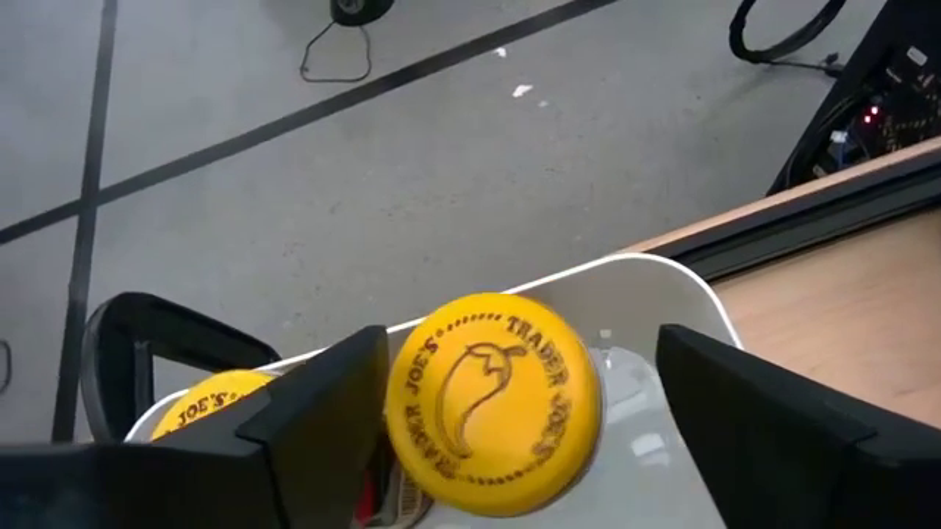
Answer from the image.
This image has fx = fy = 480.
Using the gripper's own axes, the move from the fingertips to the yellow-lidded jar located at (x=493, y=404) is 0.2 inches left, 0.3 inches down and 0.4 inches back.
